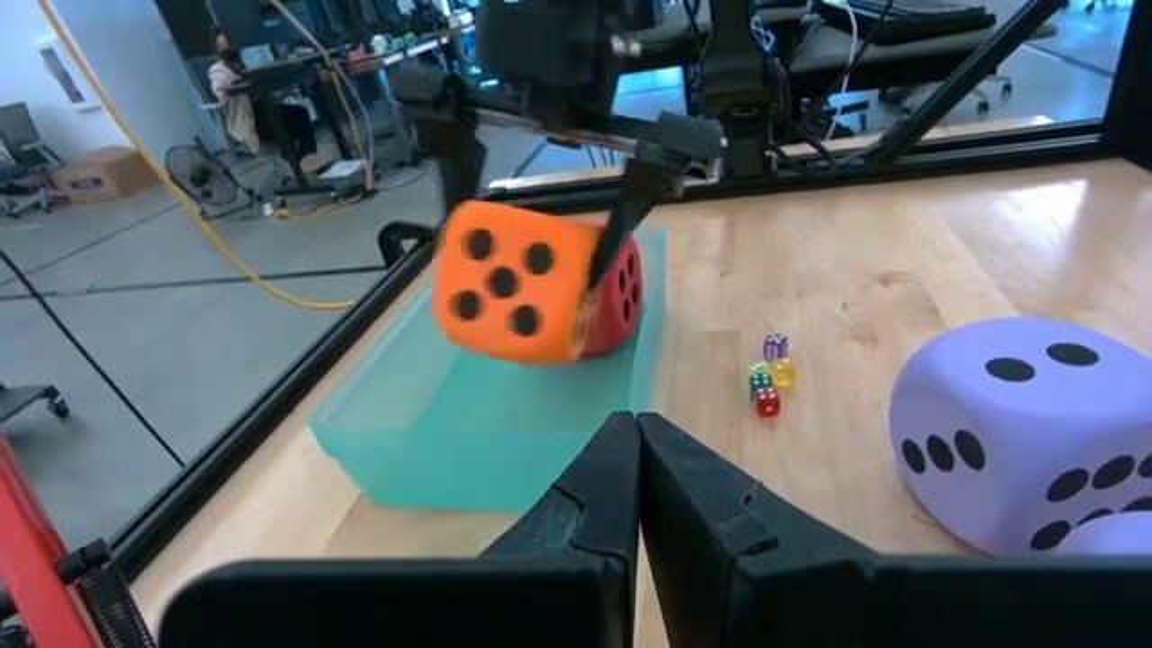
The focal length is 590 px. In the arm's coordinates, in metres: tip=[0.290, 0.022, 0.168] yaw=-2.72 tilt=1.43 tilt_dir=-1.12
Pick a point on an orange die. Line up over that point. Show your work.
Orange die: at (517, 285)
Going straight down, the gripper lands: below the image
Error right in the image: about -0.055 m
Error up in the image: about 0.207 m
Image right, in the arm's axes = (cos(yaw), sin(yaw)) = (cos(-2.72), sin(-2.72)) = (-0.912, -0.409)
Image up, in the arm's axes = (-sin(yaw), cos(yaw)) = (0.409, -0.912)
Move = error right * image right + error up * image up = -0.055 * (-0.912, -0.409) + 0.207 * (0.409, -0.912) = (0.135, -0.166) m
Goal = tip + move = (0.290, 0.022) + (0.135, -0.166) = (0.425, -0.144) m
Distance to move = sqrt(0.135^2 + (-0.166)^2) = 0.214 m
Lined up to begin with (within 0.02 m)? 0.214 >= 0.02, so no
